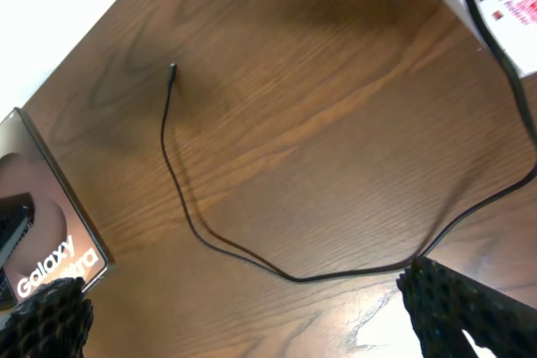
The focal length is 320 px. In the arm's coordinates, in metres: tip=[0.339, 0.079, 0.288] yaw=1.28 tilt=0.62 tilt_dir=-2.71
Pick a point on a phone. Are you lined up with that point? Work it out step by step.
Phone: pixel (10, 168)
Where the gripper would land if it went straight down: (344, 214)
Gap right in the image ≈ -0.227 m
Gap up in the image ≈ 0.045 m
Image right, in the arm's axes = (cos(yaw), sin(yaw)) = (cos(1.28), sin(1.28)) = (0.287, 0.958)
Image up, in the arm's axes = (-sin(yaw), cos(yaw)) = (-0.958, 0.287)
Move = gap right * image right + gap up * image up = -0.227 * (0.287, 0.958) + 0.045 * (-0.958, 0.287) = (-0.108, -0.205) m
Goal = tip + move = (0.339, 0.079) + (-0.108, -0.205) = (0.231, -0.126) m
Distance to move = sqrt((-0.108)^2 + (-0.205)^2) = 0.232 m
Lined up (within 0.02 m)? 0.232 >= 0.02, so no
